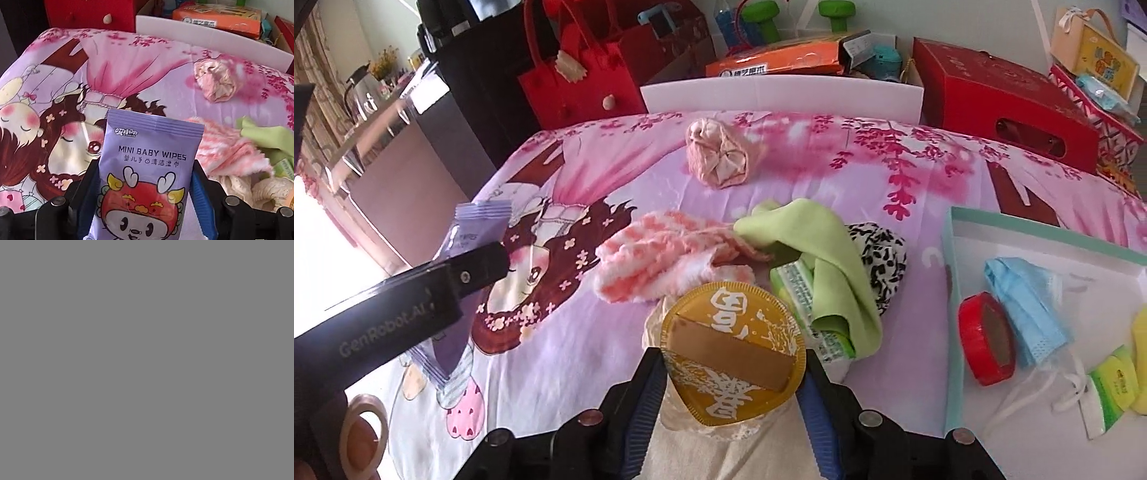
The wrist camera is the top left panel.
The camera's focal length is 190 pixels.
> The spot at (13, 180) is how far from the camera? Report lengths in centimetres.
That's 20.7 centimetres.
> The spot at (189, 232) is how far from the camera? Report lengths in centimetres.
That's 18.7 centimetres.
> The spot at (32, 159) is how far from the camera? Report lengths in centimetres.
That's 22.9 centimetres.
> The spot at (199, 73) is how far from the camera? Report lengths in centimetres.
That's 30.4 centimetres.
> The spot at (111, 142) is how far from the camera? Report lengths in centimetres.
That's 10.9 centimetres.
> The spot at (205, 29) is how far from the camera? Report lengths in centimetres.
That's 39.7 centimetres.
